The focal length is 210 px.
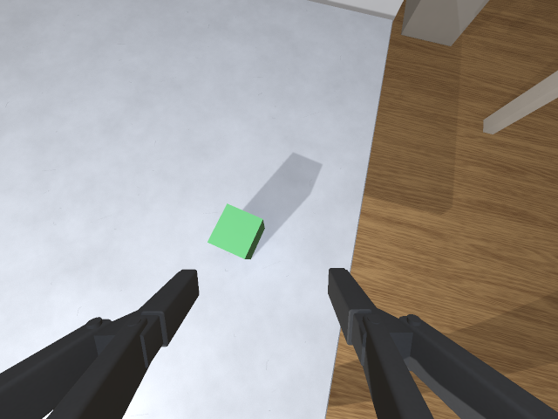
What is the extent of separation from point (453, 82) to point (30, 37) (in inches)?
72.26

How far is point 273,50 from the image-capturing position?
368mm

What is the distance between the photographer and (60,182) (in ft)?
0.98

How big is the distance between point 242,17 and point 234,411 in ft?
1.99

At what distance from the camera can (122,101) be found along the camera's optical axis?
0.33 metres

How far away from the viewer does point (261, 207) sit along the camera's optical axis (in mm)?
300

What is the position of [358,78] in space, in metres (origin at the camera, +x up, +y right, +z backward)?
(0.227, 0.138, -0.360)

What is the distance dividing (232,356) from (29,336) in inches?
9.70

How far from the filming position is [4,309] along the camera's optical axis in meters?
0.26

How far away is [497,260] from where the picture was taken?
1032 millimetres

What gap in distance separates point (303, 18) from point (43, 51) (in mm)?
455

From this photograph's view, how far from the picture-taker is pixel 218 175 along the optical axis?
309 millimetres

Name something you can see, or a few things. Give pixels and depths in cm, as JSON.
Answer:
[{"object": "block", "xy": [237, 232], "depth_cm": 22.3}]

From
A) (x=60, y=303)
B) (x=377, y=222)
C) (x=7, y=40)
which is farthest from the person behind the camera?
(x=377, y=222)

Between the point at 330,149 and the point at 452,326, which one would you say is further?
the point at 452,326

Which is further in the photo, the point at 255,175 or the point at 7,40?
the point at 7,40

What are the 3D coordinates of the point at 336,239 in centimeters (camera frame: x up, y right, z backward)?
(-4.2, 8.1, -29.2)

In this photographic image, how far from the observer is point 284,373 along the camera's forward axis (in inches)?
9.91
